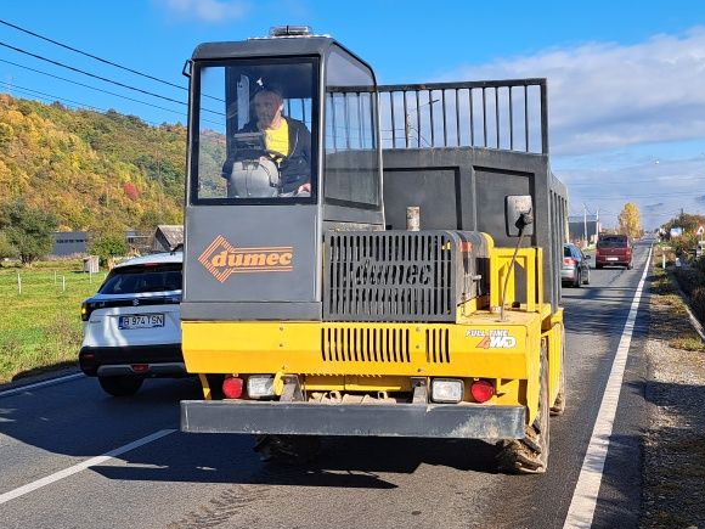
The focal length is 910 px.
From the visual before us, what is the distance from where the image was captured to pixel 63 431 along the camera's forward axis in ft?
29.7

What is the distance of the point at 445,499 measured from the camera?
20.2 feet

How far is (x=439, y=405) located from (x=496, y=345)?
51 cm

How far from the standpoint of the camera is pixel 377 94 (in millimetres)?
6998

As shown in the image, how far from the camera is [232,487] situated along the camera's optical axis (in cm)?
665

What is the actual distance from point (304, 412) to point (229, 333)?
0.71 meters

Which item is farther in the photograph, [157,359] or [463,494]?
[157,359]

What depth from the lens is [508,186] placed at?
285 inches

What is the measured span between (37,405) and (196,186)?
5.79 metres

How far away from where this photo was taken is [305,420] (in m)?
5.66

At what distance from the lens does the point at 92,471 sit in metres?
7.27

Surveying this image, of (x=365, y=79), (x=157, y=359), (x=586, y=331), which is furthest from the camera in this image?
(x=586, y=331)

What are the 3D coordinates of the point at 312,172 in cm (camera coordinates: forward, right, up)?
(591, -25, 59)

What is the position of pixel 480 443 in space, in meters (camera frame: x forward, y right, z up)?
(7.76, 1.10, -1.53)

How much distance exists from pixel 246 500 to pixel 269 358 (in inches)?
43.6

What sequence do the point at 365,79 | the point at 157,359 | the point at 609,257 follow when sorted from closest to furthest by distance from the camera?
the point at 365,79, the point at 157,359, the point at 609,257

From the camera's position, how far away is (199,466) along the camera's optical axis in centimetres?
729

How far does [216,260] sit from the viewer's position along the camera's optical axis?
5951mm

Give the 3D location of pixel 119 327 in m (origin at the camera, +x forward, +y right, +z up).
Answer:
(10.38, -2.56, -0.70)

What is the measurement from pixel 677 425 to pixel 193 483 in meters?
4.32

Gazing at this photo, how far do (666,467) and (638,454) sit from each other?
572 millimetres

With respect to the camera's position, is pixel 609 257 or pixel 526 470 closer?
pixel 526 470

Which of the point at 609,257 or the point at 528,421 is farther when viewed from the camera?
the point at 609,257
